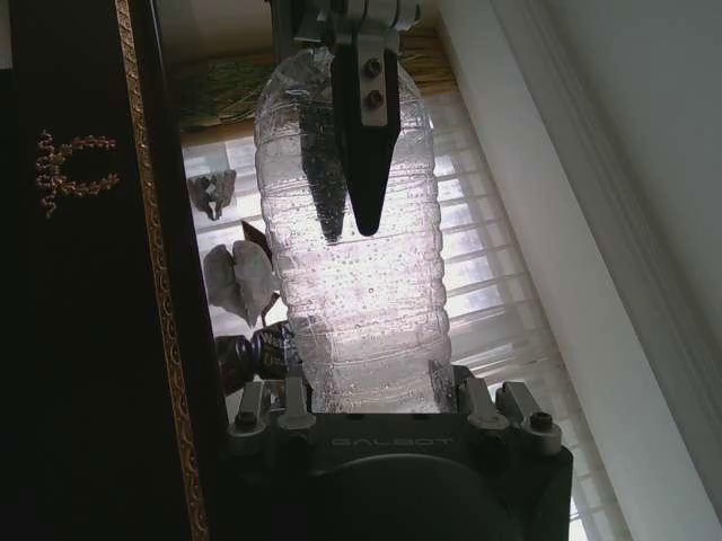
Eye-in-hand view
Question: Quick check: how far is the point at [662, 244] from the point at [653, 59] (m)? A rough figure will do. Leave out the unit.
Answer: 0.8

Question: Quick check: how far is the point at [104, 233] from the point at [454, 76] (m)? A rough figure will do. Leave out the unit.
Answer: 3.1

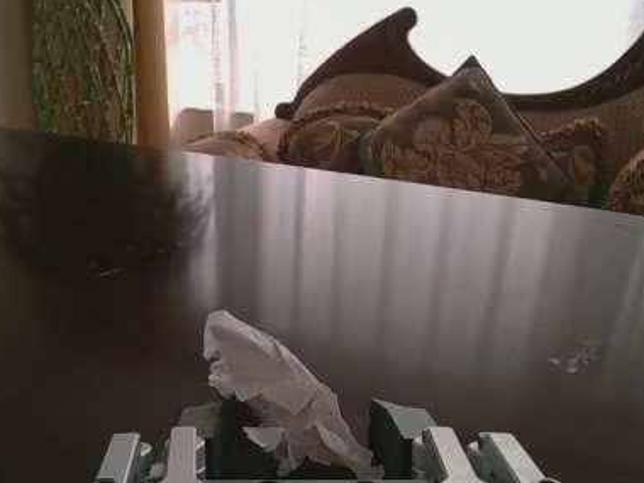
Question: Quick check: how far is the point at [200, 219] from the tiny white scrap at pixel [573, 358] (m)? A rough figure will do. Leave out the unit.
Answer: 0.2

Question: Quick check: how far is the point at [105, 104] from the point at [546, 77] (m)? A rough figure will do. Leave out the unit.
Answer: 1.4

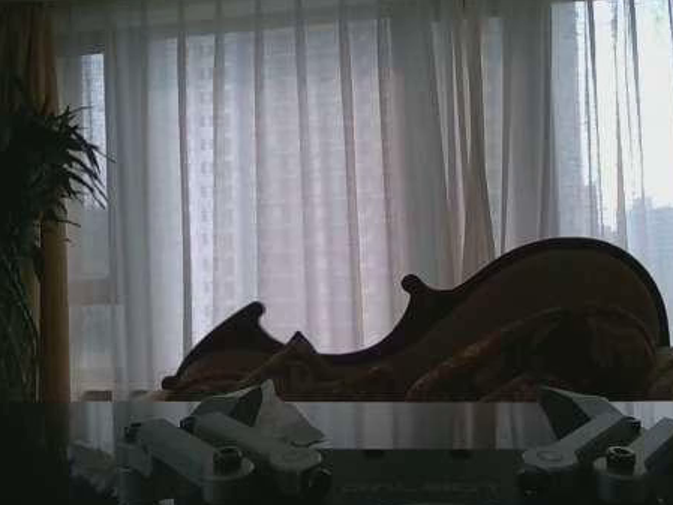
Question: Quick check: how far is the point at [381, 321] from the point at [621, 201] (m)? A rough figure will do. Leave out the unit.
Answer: 1.1

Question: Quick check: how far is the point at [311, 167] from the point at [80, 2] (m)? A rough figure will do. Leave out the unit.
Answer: 1.4

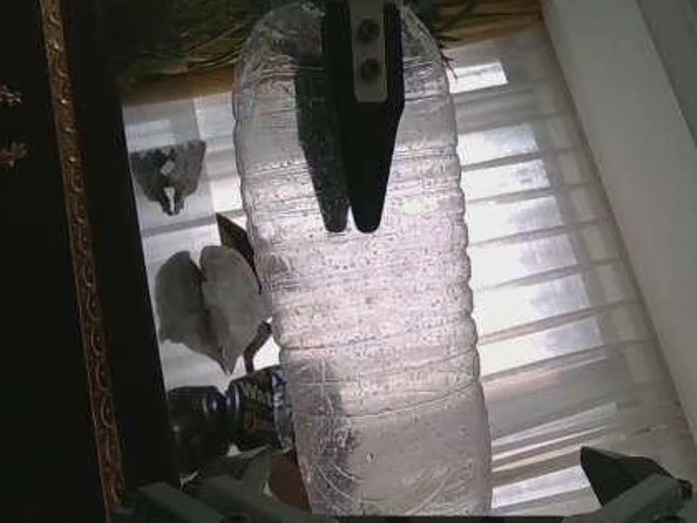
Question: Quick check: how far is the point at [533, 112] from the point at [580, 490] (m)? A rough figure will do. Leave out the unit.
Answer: 1.7

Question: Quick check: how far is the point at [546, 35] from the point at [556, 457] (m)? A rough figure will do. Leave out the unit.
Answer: 2.0

